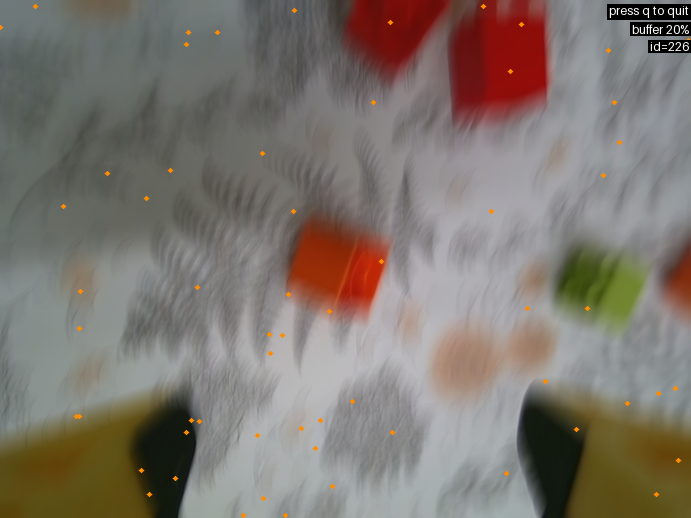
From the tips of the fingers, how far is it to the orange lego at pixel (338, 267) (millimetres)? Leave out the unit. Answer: 89
